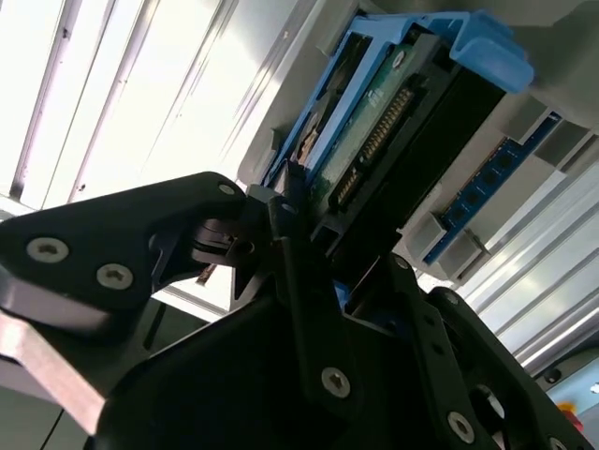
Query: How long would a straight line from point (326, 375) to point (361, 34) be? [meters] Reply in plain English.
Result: Straight line: 0.157 metres.
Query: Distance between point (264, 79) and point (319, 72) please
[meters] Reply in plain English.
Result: Just about 0.037 metres.
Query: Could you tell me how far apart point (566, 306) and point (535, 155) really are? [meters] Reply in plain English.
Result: Roughly 0.180 metres in a straight line.
